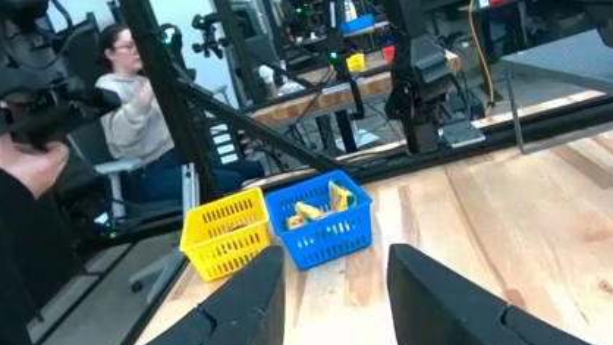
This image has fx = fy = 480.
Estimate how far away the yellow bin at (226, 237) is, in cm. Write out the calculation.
Physical size ≈ 10.8 cm
Opposite edges: (183, 251), (269, 221)
Apparent size = √((269 - 183)² + (251 - 221)²) = 91 px
Distance from the camera = focal length · physical size / apparent size = 480 · 10.8 / 91 = 57.0 cm
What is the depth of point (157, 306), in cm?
57.7
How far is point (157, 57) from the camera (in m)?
0.713
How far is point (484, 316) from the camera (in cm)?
7.0
